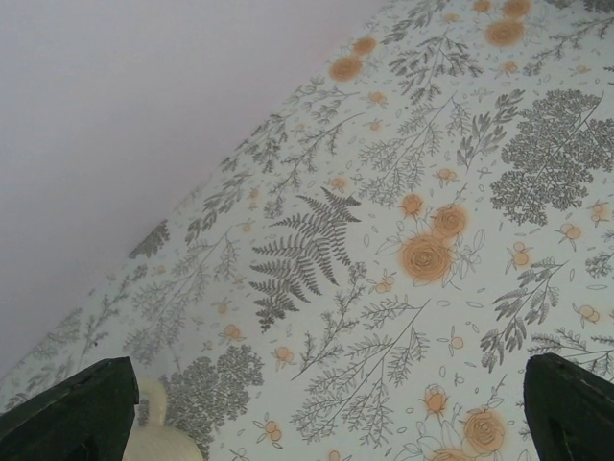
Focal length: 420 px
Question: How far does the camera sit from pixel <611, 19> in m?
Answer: 0.412

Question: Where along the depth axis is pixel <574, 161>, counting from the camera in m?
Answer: 0.361

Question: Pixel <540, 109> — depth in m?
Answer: 0.394

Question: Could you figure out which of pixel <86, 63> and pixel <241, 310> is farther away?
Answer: pixel <241, 310>

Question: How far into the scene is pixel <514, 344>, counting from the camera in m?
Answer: 0.314

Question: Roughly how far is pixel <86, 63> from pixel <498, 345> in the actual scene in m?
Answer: 0.403

